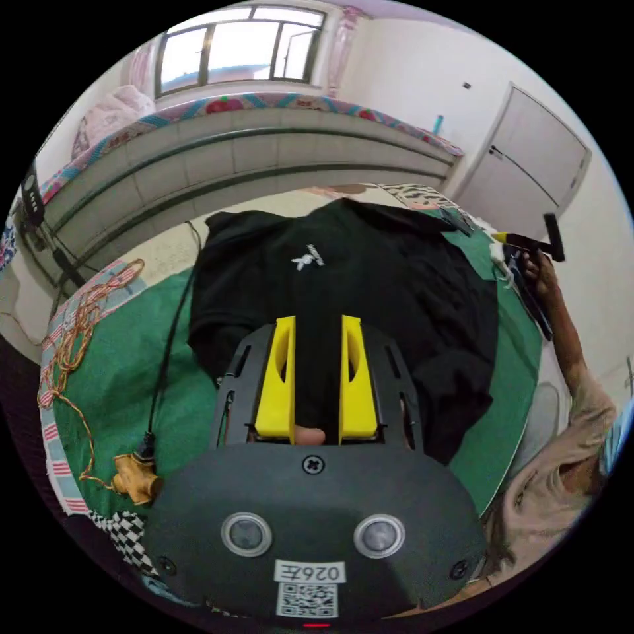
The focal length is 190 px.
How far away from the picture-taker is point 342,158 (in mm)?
985

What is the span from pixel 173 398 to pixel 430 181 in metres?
2.896

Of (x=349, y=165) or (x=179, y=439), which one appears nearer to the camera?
(x=179, y=439)

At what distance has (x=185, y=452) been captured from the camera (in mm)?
206

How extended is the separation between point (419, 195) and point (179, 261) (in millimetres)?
1110

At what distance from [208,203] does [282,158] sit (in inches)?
19.39

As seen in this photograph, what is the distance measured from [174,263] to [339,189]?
2.097ft

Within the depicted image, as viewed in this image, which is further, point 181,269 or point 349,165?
point 349,165

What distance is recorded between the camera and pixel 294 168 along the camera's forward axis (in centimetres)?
89.7

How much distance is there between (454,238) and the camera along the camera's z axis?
61.3cm

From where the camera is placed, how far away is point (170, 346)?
0.861 feet

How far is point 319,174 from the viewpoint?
101.8 cm

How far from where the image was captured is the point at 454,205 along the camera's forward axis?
83.4 cm

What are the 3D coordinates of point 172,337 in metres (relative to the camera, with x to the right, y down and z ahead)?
(-0.261, 0.025, 0.268)

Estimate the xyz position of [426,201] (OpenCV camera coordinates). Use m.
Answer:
(0.562, -0.641, 0.760)

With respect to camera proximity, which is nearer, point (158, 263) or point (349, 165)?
point (158, 263)

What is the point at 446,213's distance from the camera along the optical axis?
27.27 inches

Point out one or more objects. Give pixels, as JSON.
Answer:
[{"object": "black t-shirt", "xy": [370, 284]}, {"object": "door", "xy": [528, 158]}, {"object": "orange cord", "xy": [79, 323]}, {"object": "tiled ledge", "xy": [251, 152]}, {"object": "green sheet", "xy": [119, 389]}, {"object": "brass fitting", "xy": [135, 472]}]
